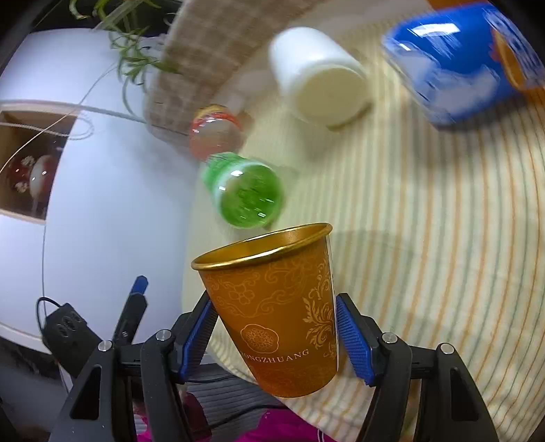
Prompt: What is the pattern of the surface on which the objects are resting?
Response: A striped pattern

Prompt: Of the surface at (440,147) and the surface at (107,176), which lies nearer to the camera?
Response: Of the surface at (440,147) and the surface at (107,176), nearest the camera position is the surface at (440,147).

Prompt: Distance of the surface at (360,342) relative to the orange paper cup seen at (276,308) (millimeters)? No need to be exact.
Response: The distance from the orange paper cup seen at (276,308) to the surface at (360,342) is 37 mm.

Prompt: How far off is the orange paper cup seen at (276,308) from whoever took this picture (millimeters)? No need to be exact.
Response: The estimated depth of the orange paper cup seen at (276,308) from the camera is 78 mm.

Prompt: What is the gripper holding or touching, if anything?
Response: An orange cup with a gold rim

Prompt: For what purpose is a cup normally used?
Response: A cup is normally used for holding and drinking beverages.

